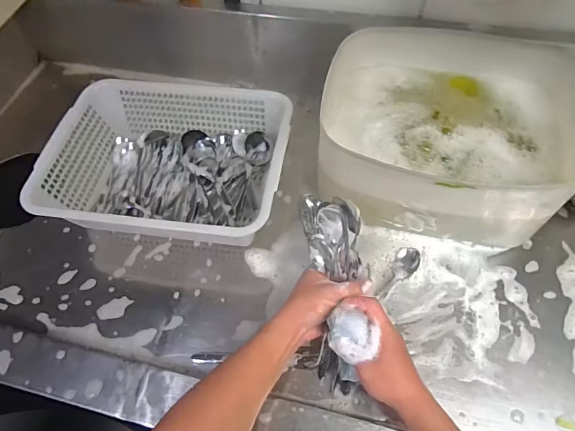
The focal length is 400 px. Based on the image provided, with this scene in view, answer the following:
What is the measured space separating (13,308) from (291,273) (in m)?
0.443

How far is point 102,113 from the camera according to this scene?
0.750 m

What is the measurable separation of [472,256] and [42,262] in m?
0.711

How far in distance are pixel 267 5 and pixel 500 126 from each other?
46.9 centimetres

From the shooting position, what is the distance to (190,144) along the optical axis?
2.458 ft

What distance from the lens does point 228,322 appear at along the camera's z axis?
0.606m

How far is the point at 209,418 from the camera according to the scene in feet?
1.292

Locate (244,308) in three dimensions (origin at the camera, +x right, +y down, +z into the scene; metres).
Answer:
(-0.067, 0.143, 0.616)

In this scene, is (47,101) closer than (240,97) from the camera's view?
No

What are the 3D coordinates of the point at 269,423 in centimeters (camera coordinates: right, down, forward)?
(-2.3, 26.5, 50.9)

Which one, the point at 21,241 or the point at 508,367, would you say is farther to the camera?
the point at 21,241

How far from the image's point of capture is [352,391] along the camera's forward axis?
541 millimetres

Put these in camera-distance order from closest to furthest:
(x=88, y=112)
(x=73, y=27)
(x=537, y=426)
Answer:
(x=537, y=426) → (x=88, y=112) → (x=73, y=27)

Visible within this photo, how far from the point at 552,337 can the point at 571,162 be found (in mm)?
260

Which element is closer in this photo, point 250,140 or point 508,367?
point 508,367

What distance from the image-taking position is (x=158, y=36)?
876mm

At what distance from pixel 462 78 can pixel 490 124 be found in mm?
104

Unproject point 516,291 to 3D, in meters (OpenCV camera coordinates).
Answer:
(0.345, 0.115, 0.602)

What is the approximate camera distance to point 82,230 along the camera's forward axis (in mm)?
705

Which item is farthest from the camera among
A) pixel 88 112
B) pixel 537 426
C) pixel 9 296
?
pixel 88 112

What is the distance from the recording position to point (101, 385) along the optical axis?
54.8cm

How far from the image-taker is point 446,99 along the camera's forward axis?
0.685 m

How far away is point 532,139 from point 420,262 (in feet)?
0.842
